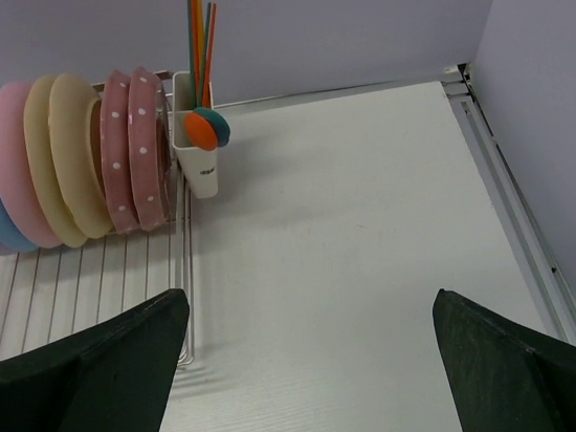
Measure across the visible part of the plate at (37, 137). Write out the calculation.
Physical size ≈ 17.3 cm
Opposite edges: (34, 83), (66, 244)
Apparent size = √((66 − 34)² + (244 − 83)²) = 164 px
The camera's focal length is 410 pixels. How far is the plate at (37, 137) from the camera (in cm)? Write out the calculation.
Distance = focal length × physical size ÷ apparent size = 410 × 17.3 ÷ 164 = 43.2 cm
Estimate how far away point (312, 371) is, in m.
0.459
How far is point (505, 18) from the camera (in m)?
0.563
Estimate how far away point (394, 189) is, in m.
0.564
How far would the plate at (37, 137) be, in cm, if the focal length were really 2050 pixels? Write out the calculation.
Distance = focal length × physical size ÷ apparent size = 2050 × 17.3 ÷ 164 = 216.2 cm
